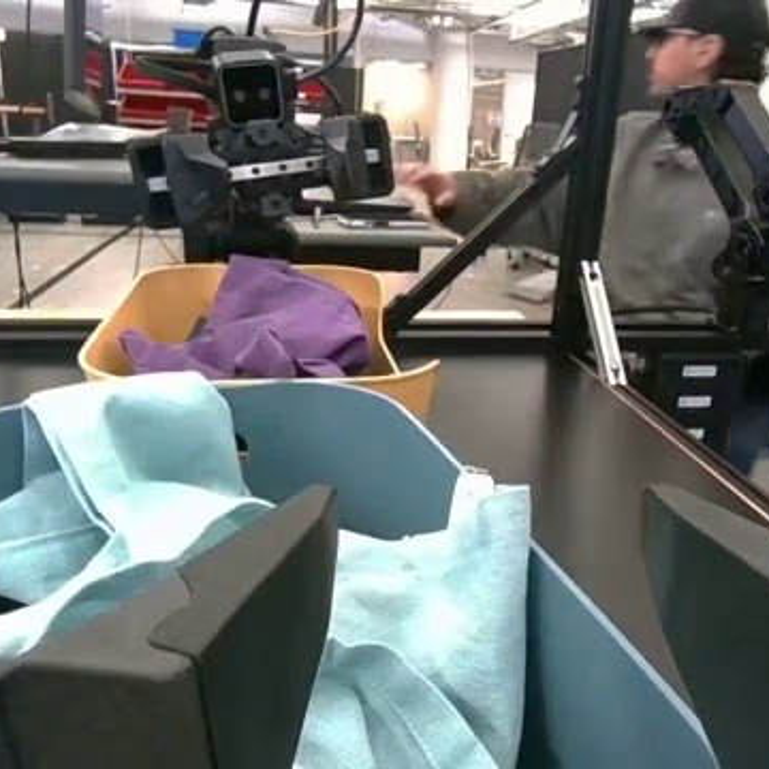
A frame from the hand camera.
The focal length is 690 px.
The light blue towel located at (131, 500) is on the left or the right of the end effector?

left

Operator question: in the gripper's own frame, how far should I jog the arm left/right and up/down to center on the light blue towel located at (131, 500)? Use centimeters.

left: 12.0 centimeters, then down: 6.9 centimeters

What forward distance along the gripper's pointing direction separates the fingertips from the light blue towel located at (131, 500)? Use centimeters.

12.7 centimeters

